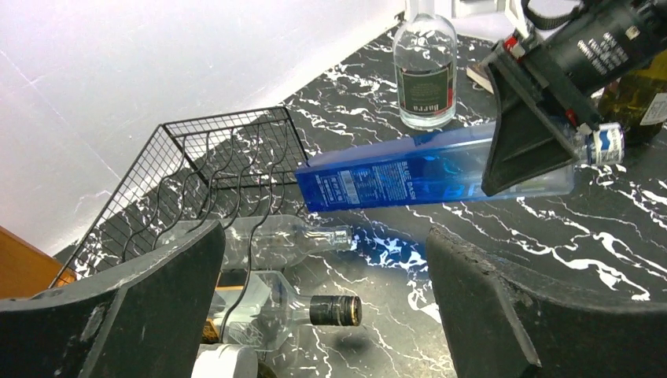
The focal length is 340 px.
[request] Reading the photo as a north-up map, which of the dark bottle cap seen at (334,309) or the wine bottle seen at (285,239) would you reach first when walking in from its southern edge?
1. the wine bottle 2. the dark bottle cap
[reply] 2.
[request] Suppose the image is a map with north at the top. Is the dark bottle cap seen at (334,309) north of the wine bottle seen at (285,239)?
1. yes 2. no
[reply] 2.
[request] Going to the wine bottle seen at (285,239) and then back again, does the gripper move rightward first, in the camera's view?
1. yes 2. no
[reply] 2.
